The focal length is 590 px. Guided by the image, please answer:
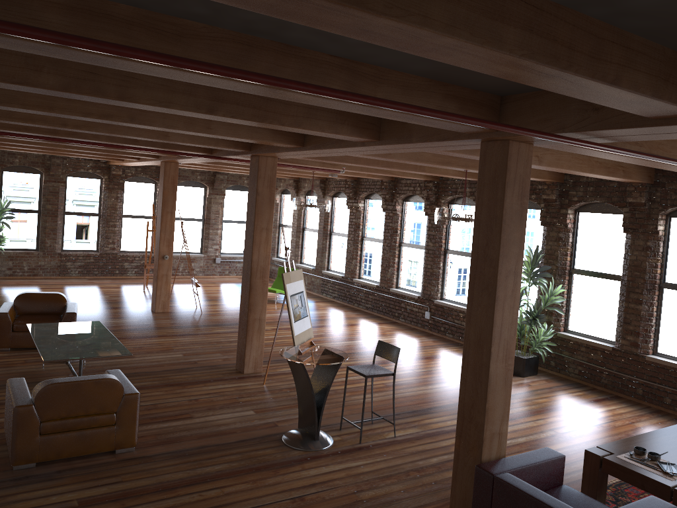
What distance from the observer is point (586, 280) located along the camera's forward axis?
9.34 meters

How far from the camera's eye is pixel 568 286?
9584 mm

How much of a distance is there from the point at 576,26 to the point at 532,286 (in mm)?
8269

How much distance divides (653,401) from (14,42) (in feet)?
28.6

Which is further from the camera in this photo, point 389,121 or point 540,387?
point 540,387

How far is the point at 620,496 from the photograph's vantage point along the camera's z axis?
211 inches

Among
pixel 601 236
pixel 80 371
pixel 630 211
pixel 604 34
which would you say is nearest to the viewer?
pixel 604 34

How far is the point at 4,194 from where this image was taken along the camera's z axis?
1468 centimetres

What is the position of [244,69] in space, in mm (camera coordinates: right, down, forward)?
(-520, -876, 3254)

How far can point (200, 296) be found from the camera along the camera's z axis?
1431cm

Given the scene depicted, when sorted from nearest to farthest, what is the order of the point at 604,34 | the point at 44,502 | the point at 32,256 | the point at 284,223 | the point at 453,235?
the point at 604,34, the point at 44,502, the point at 453,235, the point at 32,256, the point at 284,223

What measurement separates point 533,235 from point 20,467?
27.2 ft

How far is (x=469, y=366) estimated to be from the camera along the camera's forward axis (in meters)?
4.70

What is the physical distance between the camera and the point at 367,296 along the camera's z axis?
1391cm

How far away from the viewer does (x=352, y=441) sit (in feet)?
20.3

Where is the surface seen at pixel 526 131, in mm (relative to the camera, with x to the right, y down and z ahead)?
(1176, -594, 3663)

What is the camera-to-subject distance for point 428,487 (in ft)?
17.4

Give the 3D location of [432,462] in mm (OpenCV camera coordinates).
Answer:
(938, 2346, 5831)

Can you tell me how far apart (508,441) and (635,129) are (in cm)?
422

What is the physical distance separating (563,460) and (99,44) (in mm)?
4539

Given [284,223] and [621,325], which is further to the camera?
[284,223]

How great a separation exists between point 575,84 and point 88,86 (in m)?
3.25

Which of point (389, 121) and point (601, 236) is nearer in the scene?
point (389, 121)
